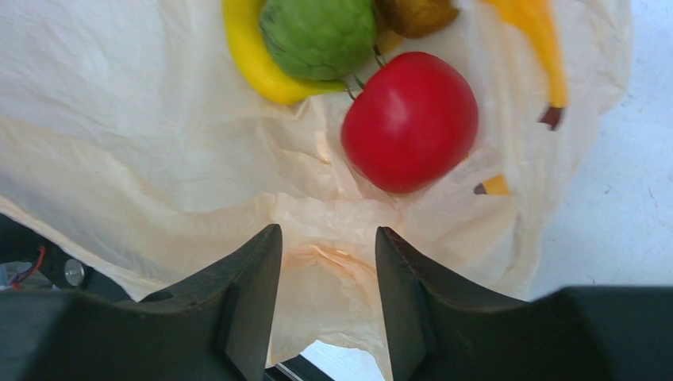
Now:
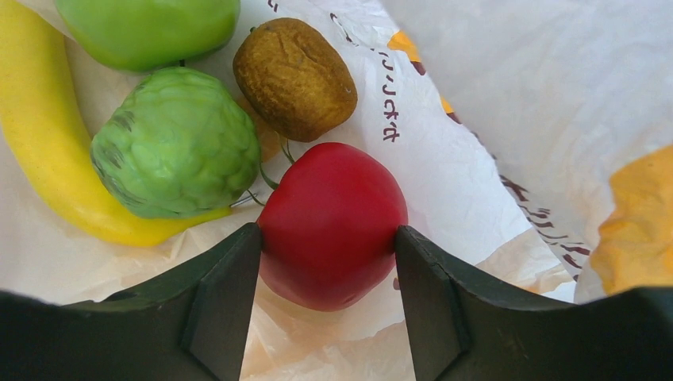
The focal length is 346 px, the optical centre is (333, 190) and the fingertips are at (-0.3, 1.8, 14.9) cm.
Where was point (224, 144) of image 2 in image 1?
[343, 6]
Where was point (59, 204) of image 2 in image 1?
[237, 56]
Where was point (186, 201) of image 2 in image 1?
[315, 51]
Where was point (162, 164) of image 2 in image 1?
[299, 17]
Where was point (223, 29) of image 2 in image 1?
out of view
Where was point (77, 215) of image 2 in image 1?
[244, 66]
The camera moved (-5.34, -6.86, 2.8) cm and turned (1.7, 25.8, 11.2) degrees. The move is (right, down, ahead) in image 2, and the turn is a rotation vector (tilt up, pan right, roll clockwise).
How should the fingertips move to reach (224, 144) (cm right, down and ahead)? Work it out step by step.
In image 1: (343, 6)
Lens distortion: small
With the camera's turn undone = (343, 6) rotated by (-1.7, -25.8, -11.2) degrees = (139, 16)
Disparity in y = 16 - 144 = -128 px
Pixels from centre = 16 - 190 = -174 px
Depth = (focal length × move down - pixels from centre × move ahead) / disparity = (346 × (-6.86) - (-174) × 2.8) / (-128) = (-2373.56 - (-487.2)) / (-128) = -1886.36 / (-128) = 14.7 cm
Right of the camera = (x - centre x) × depth / focal length = (224 - 333) × 14.7 / 346 = -4.6 cm
Down from the camera = (y - centre y) × depth / focal length = (144 - 190) × 14.7 / 346 = -2.0 cm
From the fingertips = (right, down, depth) - fingertips = (-4.6, -2.0, 14.7) - (-0.3, 1.8, 14.9) = (-4.3, -3.8, -0.2) cm
Between the fingers? no
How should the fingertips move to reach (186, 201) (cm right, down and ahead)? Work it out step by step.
In image 1: (315, 51)
Lens distortion: small
With the camera's turn undone = (315, 51) rotated by (-1.7, -25.8, -11.2) degrees = (113, 66)
Disparity in y = 66 - 201 = -135 px
Pixels from centre = 66 - 190 = -124 px
Depth = (focal length × move down - pixels from centre × move ahead) / disparity = (346 × (-6.86) - (-124) × 2.8) / (-135) = (-2373.56 - (-347.2)) / (-135) = -2026.36 / (-135) = 15.0 cm
Right of the camera = (x - centre x) × depth / focal length = (186 - 333) × 15.0 / 346 = -6.4 cm
Down from the camera = (y - centre y) × depth / focal length = (201 - 190) × 15.0 / 346 = 0.5 cm
From the fingertips = (right, down, depth) - fingertips = (-6.4, 0.5, 15.0) - (-0.3, 1.8, 14.9) = (-6.1, -1.3, 0.1) cm
Between the fingers? no
